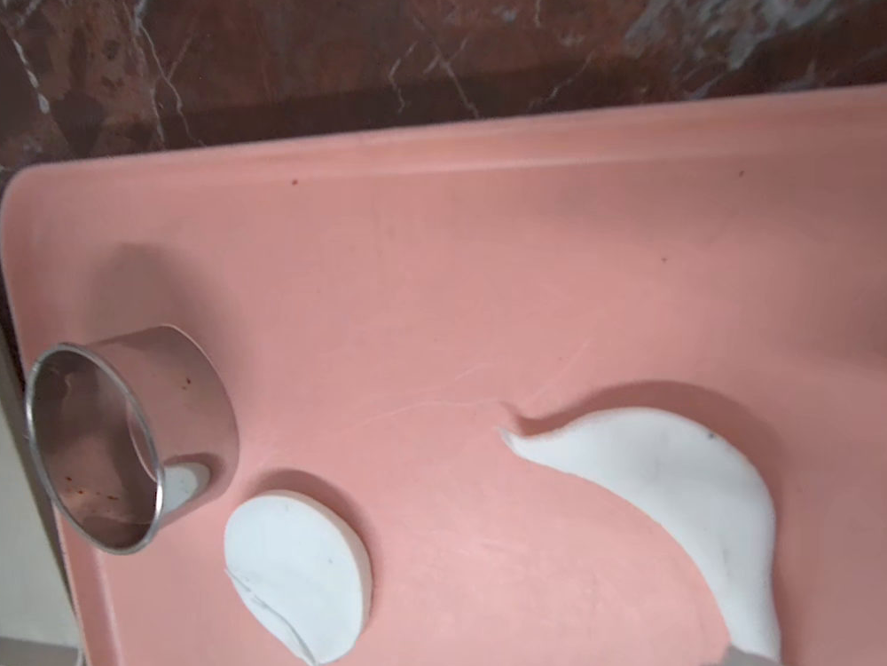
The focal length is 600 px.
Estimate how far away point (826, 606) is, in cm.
14.6
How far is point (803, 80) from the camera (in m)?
0.126
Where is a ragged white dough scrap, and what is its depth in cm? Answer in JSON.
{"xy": [646, 454], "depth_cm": 15.3}
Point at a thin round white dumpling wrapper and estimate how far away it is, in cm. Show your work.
Location: (297, 561)
Edge pixels: (237, 507), (360, 630)
Size in pixels = √((360 − 237)² + (630 − 507)²) = 174 px
Physical size ≈ 6.1 cm
Depth = focal length × physical size ÷ size in pixels = 600 × 6.1 ÷ 174 = 21.0 cm
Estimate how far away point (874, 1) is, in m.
0.118
